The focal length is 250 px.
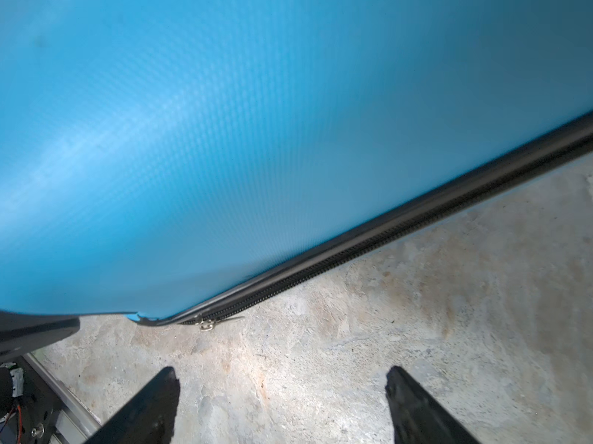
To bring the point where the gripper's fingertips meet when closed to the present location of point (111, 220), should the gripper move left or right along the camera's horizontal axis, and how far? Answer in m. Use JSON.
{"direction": "left", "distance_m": 0.036}

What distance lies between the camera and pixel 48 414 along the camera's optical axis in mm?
286

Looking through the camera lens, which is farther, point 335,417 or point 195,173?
point 335,417

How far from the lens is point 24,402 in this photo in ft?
0.981

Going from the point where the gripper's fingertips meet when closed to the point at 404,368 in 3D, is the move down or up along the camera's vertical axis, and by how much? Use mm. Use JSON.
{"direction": "down", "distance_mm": 50}

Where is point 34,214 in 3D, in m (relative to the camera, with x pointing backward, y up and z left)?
(-0.052, 0.002, 0.059)

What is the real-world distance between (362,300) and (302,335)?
0.200 ft

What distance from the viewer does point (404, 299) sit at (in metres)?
0.203

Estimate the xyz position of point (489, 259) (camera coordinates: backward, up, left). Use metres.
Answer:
(-0.194, -0.026, -0.141)

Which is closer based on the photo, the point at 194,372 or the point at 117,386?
the point at 194,372

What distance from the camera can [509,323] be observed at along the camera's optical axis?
182mm

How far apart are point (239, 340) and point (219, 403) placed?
0.196ft

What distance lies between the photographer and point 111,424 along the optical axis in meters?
0.060

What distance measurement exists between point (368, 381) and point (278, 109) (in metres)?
0.211

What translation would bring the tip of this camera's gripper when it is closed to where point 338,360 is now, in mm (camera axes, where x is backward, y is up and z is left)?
(-117, -54, -44)

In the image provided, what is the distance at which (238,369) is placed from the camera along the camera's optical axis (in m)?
0.232

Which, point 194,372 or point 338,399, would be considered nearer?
point 338,399

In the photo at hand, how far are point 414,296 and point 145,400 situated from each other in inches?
7.56

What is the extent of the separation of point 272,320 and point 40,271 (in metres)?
0.195

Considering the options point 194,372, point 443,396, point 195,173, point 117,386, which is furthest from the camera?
point 117,386

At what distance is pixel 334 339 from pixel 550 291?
5.95 inches

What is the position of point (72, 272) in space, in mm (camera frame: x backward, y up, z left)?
(-62, -13, 61)

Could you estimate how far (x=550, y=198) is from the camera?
0.192 metres

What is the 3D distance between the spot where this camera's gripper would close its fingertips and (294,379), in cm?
14.6

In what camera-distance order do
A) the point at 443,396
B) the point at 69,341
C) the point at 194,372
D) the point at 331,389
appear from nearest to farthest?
1. the point at 443,396
2. the point at 331,389
3. the point at 194,372
4. the point at 69,341

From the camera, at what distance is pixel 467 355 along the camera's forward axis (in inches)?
7.25

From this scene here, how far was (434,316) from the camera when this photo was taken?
195mm
